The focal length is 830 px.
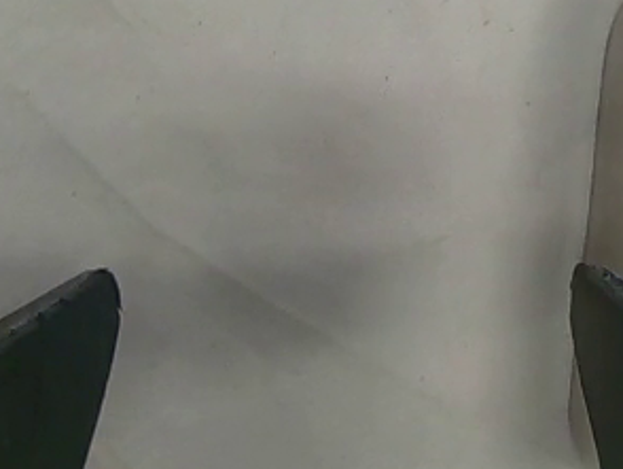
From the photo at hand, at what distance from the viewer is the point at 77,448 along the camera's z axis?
0.135 meters

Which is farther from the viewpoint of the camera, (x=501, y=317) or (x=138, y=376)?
(x=501, y=317)

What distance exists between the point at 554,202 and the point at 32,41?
130 millimetres

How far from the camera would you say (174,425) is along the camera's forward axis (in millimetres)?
193

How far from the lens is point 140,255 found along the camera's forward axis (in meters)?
0.183

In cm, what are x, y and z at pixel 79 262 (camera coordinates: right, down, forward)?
(-4.8, 0.5, 18.0)

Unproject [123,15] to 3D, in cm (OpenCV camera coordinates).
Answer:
(-3.9, -4.6, 17.3)

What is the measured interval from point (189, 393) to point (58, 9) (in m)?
0.088

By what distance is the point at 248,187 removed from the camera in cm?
18.7

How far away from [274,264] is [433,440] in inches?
2.48

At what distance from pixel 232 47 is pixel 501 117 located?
69mm

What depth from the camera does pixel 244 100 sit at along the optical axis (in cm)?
18.3

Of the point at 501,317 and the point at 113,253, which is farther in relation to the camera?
the point at 501,317

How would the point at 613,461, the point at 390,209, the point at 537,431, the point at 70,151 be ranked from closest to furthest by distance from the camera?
the point at 613,461
the point at 70,151
the point at 390,209
the point at 537,431

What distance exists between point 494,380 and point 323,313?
0.051 m

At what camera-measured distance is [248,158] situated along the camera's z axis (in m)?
0.186

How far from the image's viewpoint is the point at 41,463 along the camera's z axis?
12.0 cm

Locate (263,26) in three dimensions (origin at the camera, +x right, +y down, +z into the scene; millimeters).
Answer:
(-11, -46, 181)

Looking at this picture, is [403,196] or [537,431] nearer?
[403,196]

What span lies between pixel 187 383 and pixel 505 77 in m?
0.104

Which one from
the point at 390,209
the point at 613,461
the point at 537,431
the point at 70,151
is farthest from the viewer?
the point at 537,431

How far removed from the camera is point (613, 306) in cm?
12.1

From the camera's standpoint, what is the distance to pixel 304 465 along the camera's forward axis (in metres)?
0.204
